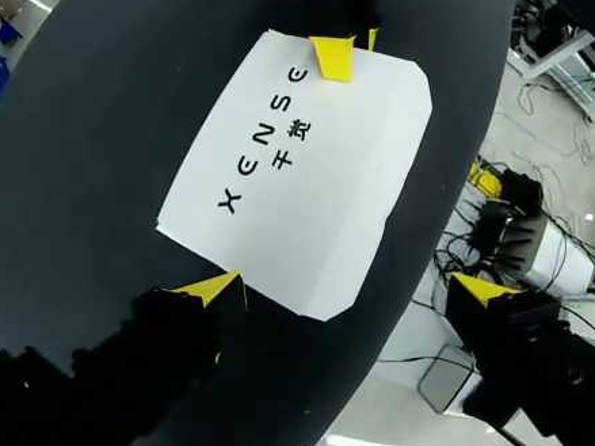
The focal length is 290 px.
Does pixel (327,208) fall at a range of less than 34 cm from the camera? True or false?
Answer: true
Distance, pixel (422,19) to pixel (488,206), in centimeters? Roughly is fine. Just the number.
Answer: 90
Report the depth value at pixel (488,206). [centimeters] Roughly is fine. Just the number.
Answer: 91
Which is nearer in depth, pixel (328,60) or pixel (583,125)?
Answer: pixel (328,60)
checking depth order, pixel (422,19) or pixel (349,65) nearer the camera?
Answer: pixel (349,65)
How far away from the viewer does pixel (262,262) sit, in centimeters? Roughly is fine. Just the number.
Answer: 18
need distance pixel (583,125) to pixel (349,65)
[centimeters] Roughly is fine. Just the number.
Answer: 196
